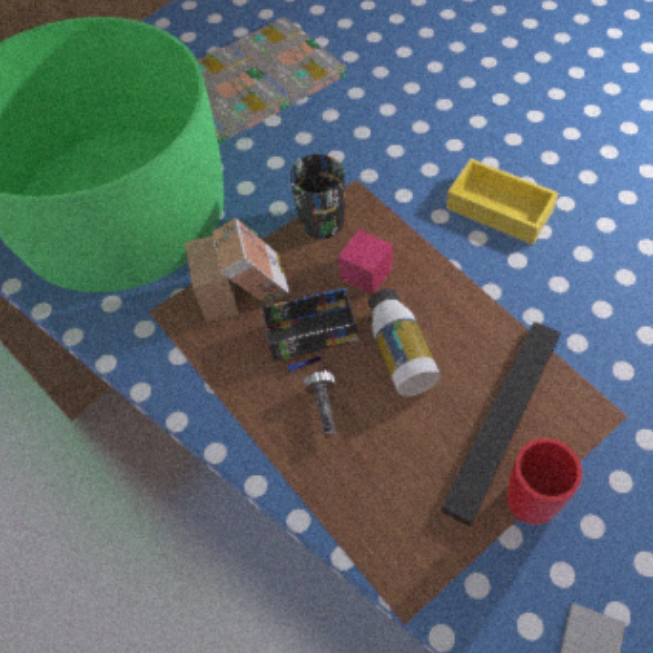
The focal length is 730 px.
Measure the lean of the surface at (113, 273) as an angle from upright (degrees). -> About 6 deg
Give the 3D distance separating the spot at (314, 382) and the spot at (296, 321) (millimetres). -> About 88 mm
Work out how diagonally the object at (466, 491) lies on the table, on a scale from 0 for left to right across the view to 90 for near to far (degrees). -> About 60 deg
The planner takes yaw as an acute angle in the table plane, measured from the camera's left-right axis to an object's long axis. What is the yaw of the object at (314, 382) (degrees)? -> About 79 deg
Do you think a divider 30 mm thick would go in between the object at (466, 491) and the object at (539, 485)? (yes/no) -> No
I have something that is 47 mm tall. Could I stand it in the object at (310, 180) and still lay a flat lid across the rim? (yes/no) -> Yes
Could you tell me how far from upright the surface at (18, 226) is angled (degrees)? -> About 1 deg
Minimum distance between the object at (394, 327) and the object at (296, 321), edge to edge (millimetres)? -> About 15 mm
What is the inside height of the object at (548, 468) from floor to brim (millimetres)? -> About 67 mm
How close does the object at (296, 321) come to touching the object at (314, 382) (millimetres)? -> About 38 mm
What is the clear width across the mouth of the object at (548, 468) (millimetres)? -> About 45 mm
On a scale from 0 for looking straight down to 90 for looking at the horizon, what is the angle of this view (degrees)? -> About 32 deg
